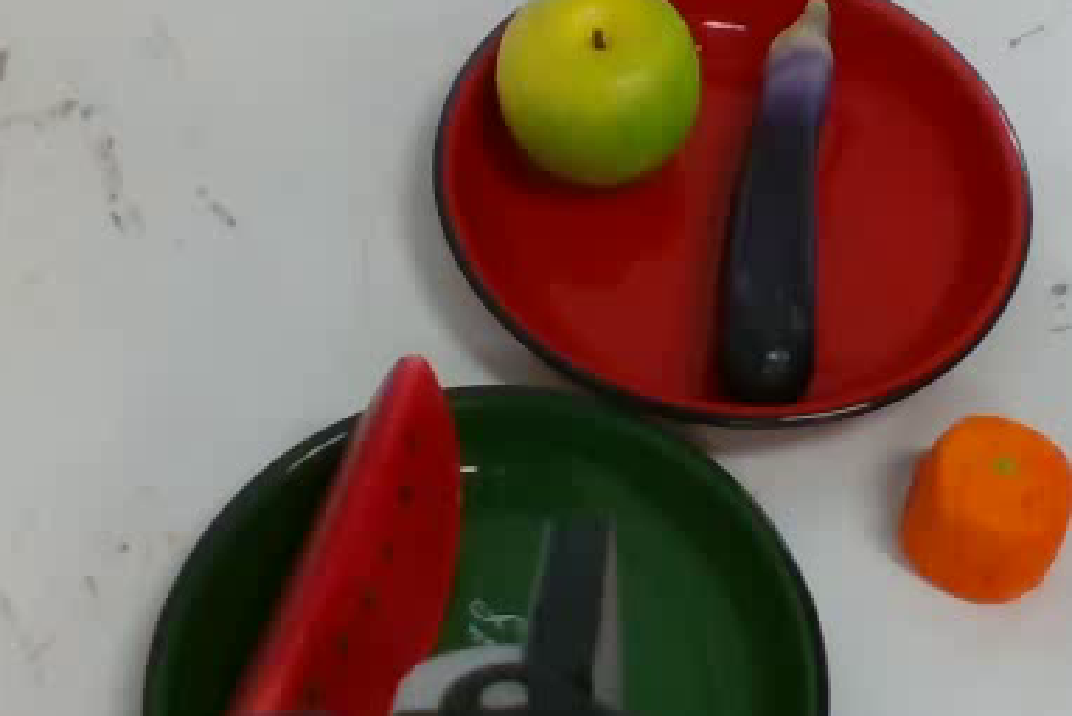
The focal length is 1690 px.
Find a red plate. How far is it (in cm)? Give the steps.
Pixel: (604, 279)
Endpoints: (436, 189), (1028, 189)
Apparent size = 1028 - 436 = 592 px
Actual size ≈ 24.0 cm
Depth = focal length * actual size / apparent size = 1690 * 24.0 / 592 = 68.5 cm
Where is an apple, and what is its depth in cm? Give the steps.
Pixel: (599, 68)
Endpoints: (509, 127), (692, 35)
Apparent size = sqrt((692 - 509)^2 + (127 - 35)^2) = 205 px
Actual size ≈ 8.3 cm
Depth = focal length * actual size / apparent size = 1690 * 8.3 / 205 = 68.4 cm
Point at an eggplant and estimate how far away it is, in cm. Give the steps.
Pixel: (773, 231)
Endpoints: (733, 197), (814, 202)
Apparent size = sqrt((814 - 733)^2 + (202 - 197)^2) = 81 px
Actual size ≈ 3.2 cm
Depth = focal length * actual size / apparent size = 1690 * 3.2 / 81 = 66.8 cm
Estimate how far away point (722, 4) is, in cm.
74.3
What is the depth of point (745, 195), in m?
0.67
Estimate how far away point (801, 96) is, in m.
0.69
